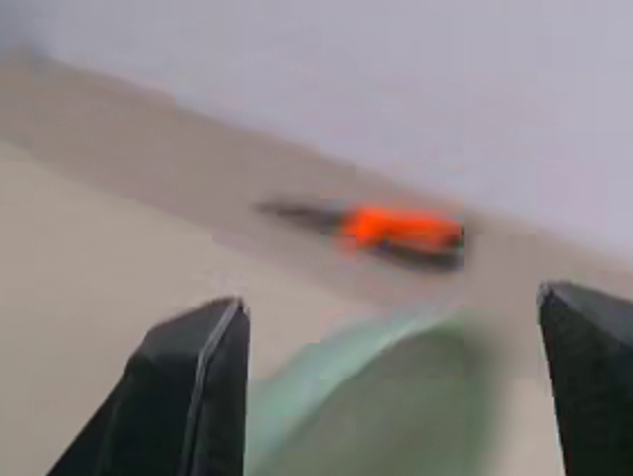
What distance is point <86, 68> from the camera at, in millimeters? 890 mm
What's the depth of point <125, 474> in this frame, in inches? 2.6 in
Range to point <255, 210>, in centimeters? 66.4 cm
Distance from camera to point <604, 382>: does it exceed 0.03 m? yes
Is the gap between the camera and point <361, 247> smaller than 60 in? yes
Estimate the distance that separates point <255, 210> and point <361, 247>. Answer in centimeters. 9.0 cm
